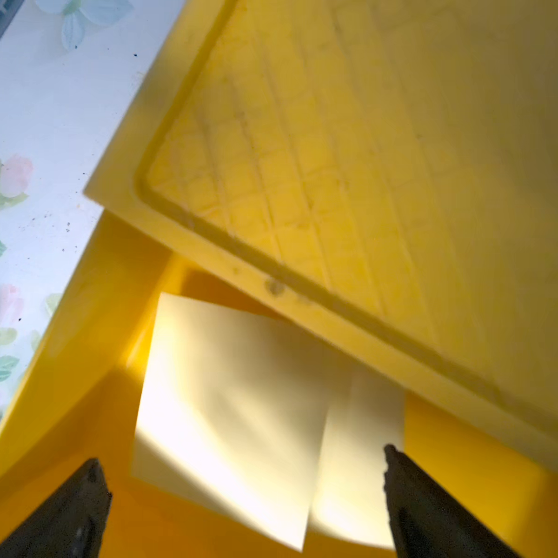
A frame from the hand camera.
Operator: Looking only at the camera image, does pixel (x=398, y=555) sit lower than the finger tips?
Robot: yes
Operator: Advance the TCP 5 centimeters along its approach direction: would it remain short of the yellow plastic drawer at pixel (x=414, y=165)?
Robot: no
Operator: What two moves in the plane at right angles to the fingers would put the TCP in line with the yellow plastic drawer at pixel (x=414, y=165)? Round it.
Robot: right by 4 centimeters and up by 8 centimeters
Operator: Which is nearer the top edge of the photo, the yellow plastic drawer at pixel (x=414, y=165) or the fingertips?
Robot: the yellow plastic drawer at pixel (x=414, y=165)
